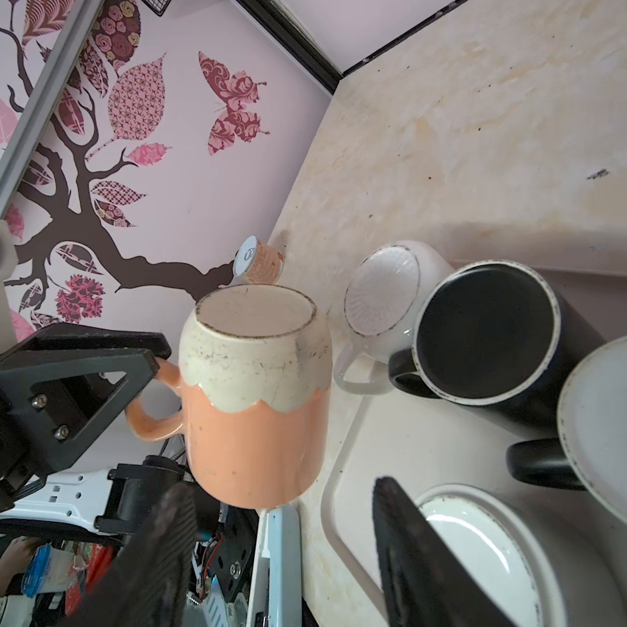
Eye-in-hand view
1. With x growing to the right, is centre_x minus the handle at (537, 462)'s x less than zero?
Yes.
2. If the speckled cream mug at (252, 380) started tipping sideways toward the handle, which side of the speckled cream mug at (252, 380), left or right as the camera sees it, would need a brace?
Right.
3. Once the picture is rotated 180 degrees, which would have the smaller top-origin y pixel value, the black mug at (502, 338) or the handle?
The handle.
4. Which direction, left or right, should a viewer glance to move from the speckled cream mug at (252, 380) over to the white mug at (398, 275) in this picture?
Right.
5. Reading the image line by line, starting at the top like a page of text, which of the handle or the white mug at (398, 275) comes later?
The handle.
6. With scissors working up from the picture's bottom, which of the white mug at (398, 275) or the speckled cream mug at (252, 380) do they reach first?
The speckled cream mug.
